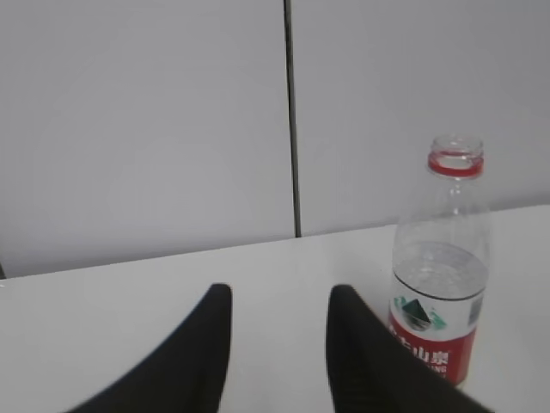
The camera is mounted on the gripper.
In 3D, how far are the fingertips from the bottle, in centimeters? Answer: 18.0 centimetres
